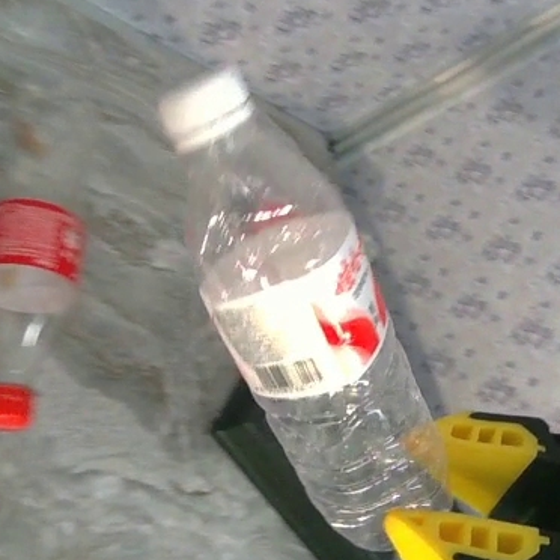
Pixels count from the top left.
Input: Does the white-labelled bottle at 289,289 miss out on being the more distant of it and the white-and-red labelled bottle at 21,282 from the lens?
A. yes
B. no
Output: A
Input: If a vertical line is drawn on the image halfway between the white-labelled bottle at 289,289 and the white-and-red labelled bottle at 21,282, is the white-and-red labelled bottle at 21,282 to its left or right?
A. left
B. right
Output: A
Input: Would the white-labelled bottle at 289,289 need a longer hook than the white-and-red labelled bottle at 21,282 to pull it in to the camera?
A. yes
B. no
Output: B
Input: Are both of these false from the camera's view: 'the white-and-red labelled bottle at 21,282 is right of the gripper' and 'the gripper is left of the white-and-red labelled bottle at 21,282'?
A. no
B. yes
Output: B
